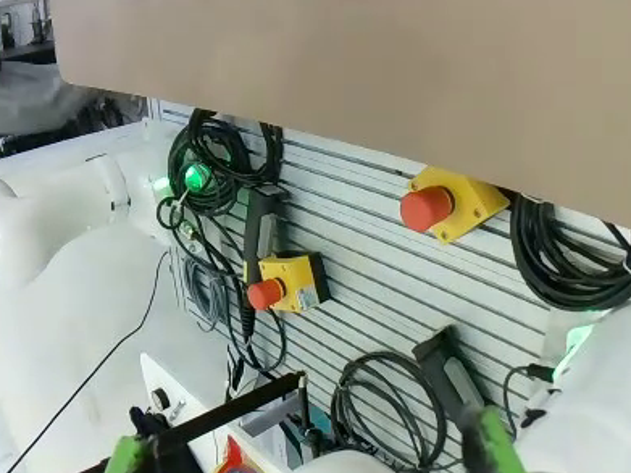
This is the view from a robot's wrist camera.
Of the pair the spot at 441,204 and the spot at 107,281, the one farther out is the spot at 107,281.
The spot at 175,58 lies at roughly 673 millimeters from the camera.
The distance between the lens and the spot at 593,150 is 343 millimeters.
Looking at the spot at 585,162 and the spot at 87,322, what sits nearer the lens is the spot at 585,162.
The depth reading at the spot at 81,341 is 2063 millimeters.
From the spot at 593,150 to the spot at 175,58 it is 505 millimeters.
